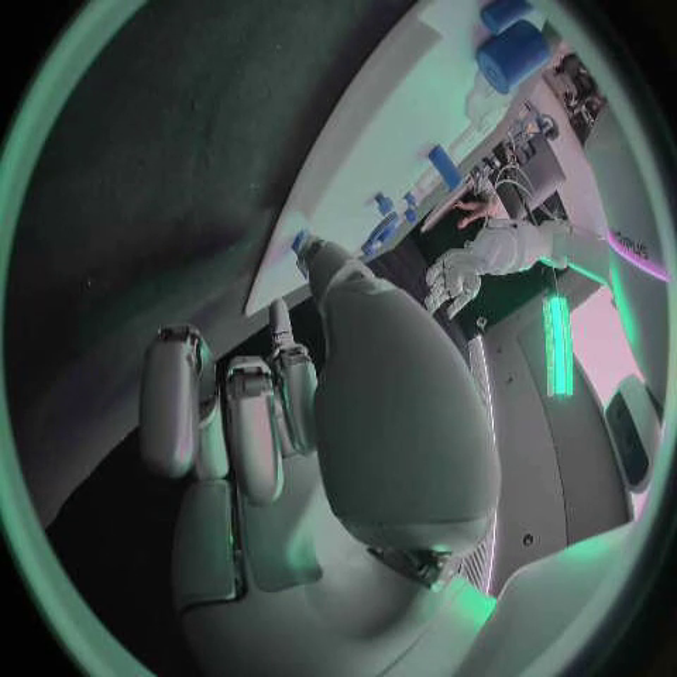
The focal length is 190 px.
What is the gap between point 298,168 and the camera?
0.090m

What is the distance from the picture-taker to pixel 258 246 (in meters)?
0.124

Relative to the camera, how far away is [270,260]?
0.136 metres

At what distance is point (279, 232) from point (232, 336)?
146 mm

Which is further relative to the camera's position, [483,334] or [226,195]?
[483,334]

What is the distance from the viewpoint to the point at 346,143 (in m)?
0.077

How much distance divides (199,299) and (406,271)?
1708 mm

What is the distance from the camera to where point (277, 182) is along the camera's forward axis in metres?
0.089

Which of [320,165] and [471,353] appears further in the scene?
[471,353]

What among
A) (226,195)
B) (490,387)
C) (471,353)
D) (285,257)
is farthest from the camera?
(471,353)

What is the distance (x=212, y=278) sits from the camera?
0.364 feet

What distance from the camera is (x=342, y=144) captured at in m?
0.078

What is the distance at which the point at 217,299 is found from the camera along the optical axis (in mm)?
135

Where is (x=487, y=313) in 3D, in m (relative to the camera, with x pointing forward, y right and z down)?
(2.053, 2.084, -0.264)

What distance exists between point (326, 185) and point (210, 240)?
0.070m

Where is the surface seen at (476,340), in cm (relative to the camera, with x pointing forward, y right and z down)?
(220.5, 199.7, 2.7)

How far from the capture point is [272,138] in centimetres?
6.4

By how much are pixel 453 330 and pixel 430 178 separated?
211.8 centimetres

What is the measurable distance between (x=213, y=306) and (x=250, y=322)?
0.091 metres

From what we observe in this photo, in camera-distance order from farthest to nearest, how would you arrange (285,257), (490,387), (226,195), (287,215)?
(490,387) > (285,257) > (287,215) > (226,195)

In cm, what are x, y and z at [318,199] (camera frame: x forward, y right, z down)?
(10.5, -0.9, -6.8)

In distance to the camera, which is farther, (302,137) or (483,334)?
(483,334)

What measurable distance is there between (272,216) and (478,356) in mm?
2671
